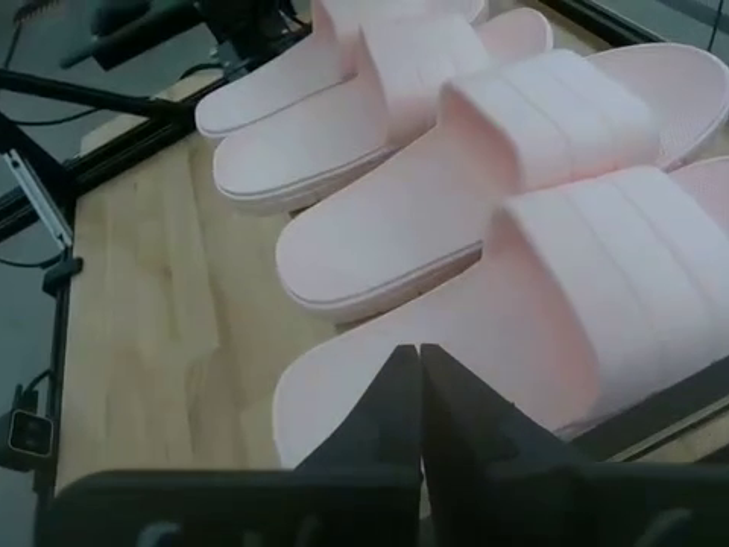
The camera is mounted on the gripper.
**Looking at this photo, is the spot at (383, 110) or the spot at (81, 245) farther from where the picture was taken?**
The spot at (81, 245).

**Please determine how far apart the spot at (81, 245) and the spot at (711, 233) are. [cm]**
74.8 centimeters.

**Quick one: depth of the spot at (615, 312), in cm?**
16.5 centimeters.

**Which of the spot at (345, 129) and the spot at (672, 295) is at the greater distance from the camera?**
The spot at (345, 129).

**Camera-to-spot at (711, 233) range, in cm?**
18.0 centimeters.

**What is the depth value of the spot at (131, 43), in cm?**
99.0 centimeters.

**Measure the straight-line distance from the spot at (672, 295) to the spot at (615, 312). [cm]**
2.3 centimeters.

